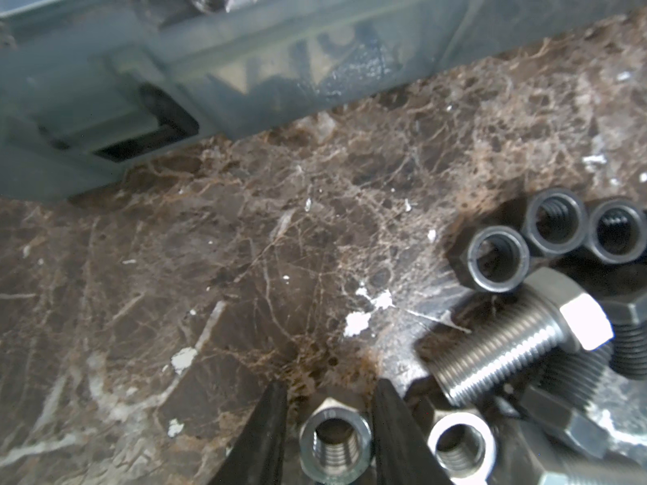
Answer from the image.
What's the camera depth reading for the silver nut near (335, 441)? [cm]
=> 9.7 centimeters
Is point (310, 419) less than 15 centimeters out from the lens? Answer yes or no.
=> Yes
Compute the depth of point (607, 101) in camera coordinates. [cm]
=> 10.0 centimeters
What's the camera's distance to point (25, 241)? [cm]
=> 10.2 centimeters
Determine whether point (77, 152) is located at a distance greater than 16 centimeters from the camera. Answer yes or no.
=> No
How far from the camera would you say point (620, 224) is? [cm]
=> 9.1 centimeters
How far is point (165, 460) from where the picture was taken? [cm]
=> 10.0 centimeters
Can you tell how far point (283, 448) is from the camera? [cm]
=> 9.3 centimeters
